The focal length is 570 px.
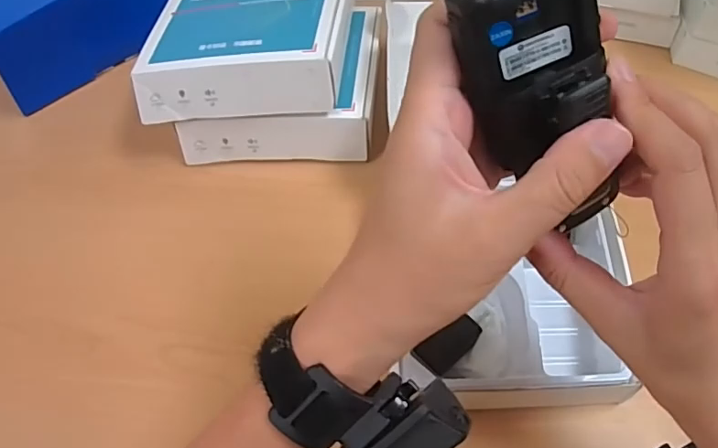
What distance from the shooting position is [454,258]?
0.198 metres

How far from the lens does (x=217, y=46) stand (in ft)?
1.489

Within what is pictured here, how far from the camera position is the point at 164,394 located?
389mm

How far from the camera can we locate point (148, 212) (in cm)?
48.8

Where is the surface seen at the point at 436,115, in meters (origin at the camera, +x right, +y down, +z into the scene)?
(0.027, -0.039, 0.199)

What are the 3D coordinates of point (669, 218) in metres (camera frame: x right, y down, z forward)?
(0.114, -0.005, 0.186)

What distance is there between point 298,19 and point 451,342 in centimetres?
29.5

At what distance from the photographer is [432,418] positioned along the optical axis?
0.236 meters

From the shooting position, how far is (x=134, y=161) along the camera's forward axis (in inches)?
20.88

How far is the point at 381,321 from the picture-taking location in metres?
0.213

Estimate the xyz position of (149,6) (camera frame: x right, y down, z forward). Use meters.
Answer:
(-0.235, -0.247, 0.565)

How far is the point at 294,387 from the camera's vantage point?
223 mm

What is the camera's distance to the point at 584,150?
188 millimetres
